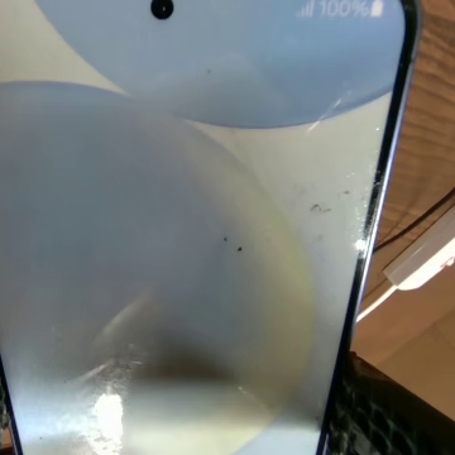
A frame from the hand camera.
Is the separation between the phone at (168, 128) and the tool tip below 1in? no
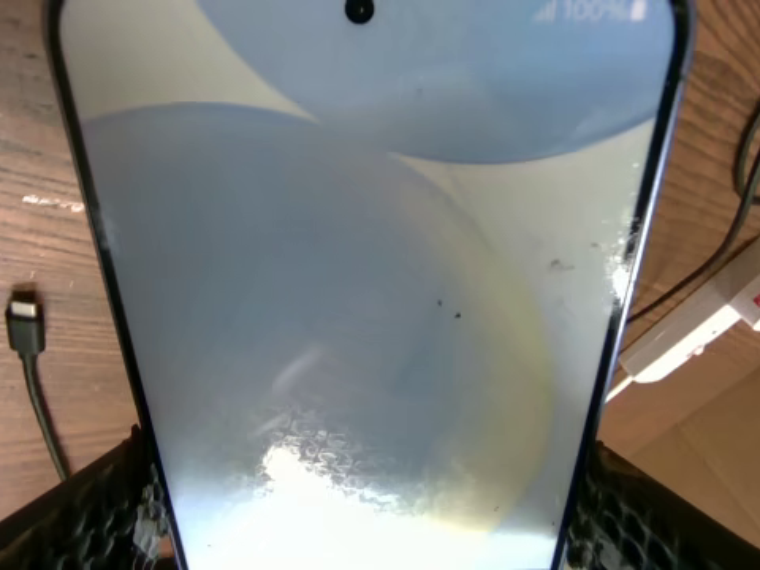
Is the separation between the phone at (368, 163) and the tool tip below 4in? yes
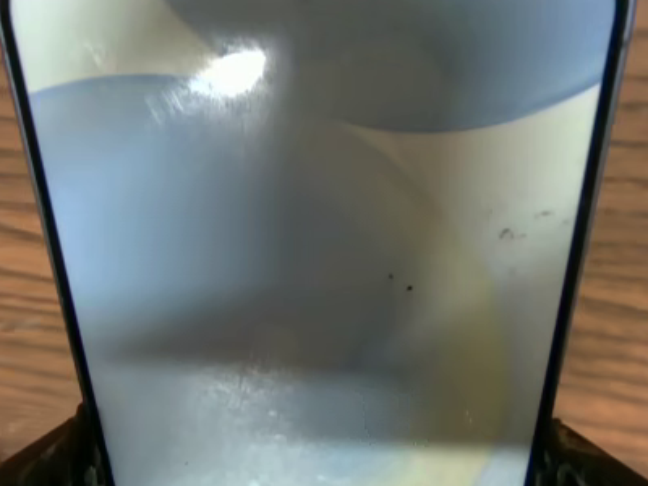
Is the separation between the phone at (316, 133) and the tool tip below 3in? yes
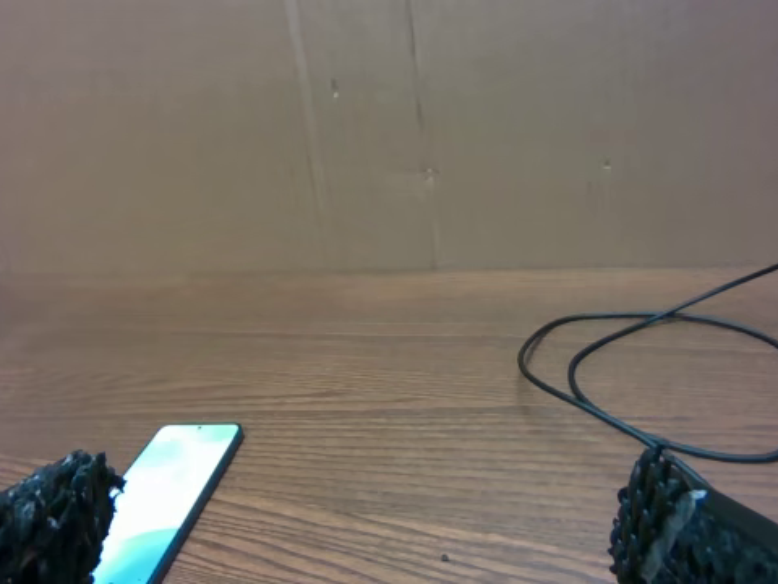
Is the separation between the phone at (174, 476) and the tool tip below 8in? no
